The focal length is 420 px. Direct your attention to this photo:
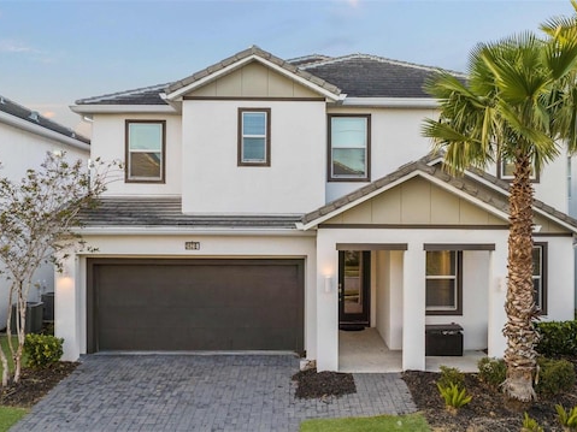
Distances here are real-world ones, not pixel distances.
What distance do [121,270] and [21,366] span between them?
2.98 meters

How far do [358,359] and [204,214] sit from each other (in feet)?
18.0

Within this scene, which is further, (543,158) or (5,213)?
(5,213)

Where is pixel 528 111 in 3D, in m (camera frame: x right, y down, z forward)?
(4.20, -1.83, 7.09)

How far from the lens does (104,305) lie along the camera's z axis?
37.2ft

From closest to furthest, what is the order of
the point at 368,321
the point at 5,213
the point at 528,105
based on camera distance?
the point at 528,105, the point at 5,213, the point at 368,321

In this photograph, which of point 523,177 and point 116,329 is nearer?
point 523,177

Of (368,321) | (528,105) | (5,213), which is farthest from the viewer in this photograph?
(368,321)

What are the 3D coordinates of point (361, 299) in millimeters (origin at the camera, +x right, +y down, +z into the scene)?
(2349, 2641, 13157)

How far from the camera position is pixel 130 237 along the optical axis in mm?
10939

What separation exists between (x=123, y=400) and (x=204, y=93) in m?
7.60

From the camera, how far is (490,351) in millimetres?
9574

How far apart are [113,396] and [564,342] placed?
1045 centimetres

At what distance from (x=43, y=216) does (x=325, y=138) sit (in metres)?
7.10

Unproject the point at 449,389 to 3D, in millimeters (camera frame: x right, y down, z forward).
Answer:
(2993, 3210, 7575)

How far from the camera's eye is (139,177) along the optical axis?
12.7 m

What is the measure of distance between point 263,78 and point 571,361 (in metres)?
10.5

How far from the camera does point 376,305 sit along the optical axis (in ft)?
42.2

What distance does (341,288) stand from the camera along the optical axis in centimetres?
1284

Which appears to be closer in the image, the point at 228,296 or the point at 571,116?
the point at 571,116

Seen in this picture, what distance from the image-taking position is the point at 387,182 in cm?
914

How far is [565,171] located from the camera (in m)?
12.1

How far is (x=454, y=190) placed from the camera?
9.20 meters
